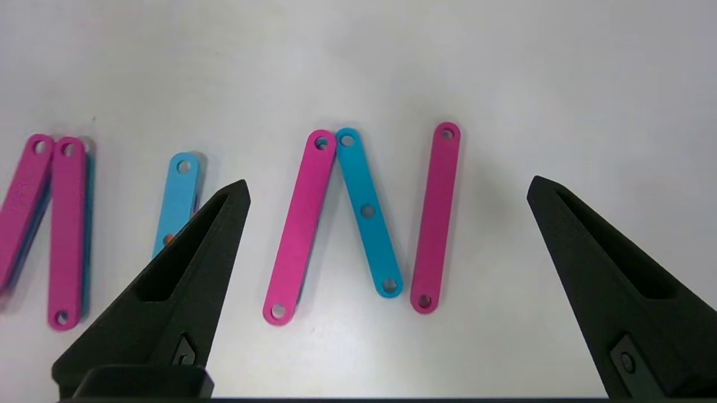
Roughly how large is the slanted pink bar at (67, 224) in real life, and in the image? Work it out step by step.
True size ≈ 12.8 cm
Edge pixels: (64, 330), (70, 138)
Size in the image = √((70 - 64)² + (330 - 138)²) = 192 px
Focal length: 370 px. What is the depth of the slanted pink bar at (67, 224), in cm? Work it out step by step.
Distance from the camera = focal length × true size / size in the image = 370 × 12.8 / 192 = 24.7 cm
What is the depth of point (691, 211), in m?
0.241
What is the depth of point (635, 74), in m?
0.253
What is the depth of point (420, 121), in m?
0.253
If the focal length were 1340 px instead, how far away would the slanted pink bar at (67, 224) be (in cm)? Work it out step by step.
Distance from the camera = focal length × true size / size in the image = 1340 × 12.8 / 192 = 89.3 cm
